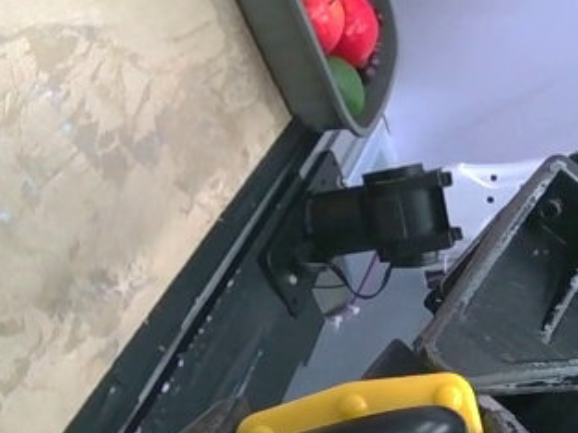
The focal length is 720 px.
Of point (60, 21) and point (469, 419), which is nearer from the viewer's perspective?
point (469, 419)

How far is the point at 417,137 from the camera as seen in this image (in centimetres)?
94.6

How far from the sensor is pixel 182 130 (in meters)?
0.56

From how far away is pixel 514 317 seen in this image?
164mm

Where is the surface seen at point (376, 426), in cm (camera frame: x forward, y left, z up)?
(11.6, -1.4, -3.5)

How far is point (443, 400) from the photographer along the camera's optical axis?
124 millimetres

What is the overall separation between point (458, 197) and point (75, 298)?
1.062 feet

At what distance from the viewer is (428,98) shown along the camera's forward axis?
0.91m

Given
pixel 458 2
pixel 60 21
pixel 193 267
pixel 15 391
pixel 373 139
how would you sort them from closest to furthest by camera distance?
1. pixel 15 391
2. pixel 60 21
3. pixel 193 267
4. pixel 458 2
5. pixel 373 139

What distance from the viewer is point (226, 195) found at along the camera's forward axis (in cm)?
59.7

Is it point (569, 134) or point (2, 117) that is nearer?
point (2, 117)

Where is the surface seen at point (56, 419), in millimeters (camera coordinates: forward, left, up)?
(405, 125, -111)

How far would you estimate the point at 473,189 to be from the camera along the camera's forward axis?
1.973 ft

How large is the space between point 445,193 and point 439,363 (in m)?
0.48

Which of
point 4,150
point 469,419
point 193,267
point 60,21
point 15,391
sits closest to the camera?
point 469,419

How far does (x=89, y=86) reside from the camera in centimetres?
47.8

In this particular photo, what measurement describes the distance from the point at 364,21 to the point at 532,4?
0.728 feet

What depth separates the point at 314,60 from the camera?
0.66 m

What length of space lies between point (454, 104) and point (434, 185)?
13.00 inches

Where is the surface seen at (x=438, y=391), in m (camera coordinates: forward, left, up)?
(0.125, -0.027, -0.031)

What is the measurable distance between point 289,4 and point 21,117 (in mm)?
279

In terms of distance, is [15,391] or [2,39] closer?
[15,391]

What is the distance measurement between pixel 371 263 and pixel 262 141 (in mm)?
226
